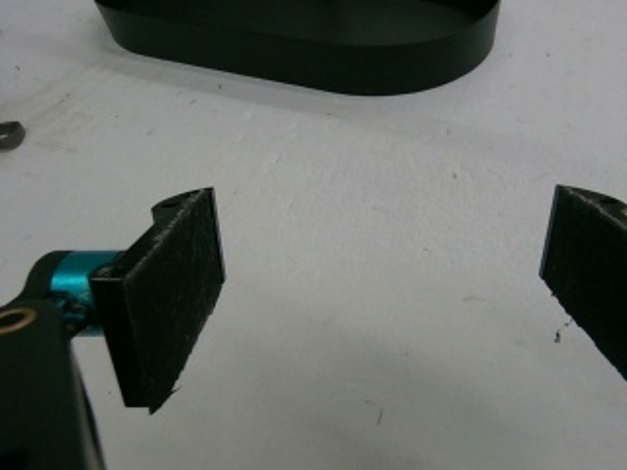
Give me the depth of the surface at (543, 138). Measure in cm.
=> 19.9
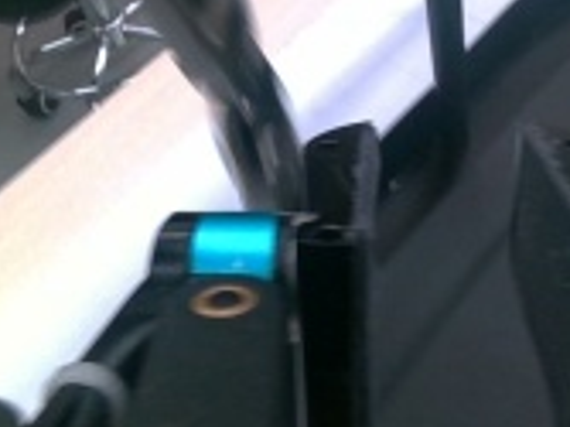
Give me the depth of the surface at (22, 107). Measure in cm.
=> 125.6
